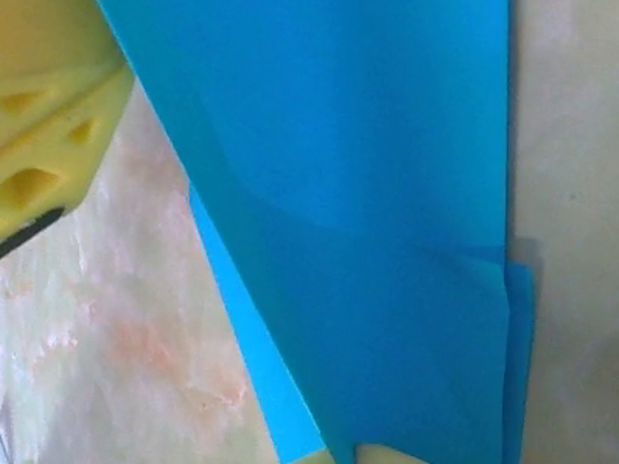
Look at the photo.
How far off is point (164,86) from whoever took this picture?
around 0.07 m
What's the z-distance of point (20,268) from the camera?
around 0.33 m
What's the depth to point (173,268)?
around 0.17 m
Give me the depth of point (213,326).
around 0.15 m
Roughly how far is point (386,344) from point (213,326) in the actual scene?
around 0.07 m
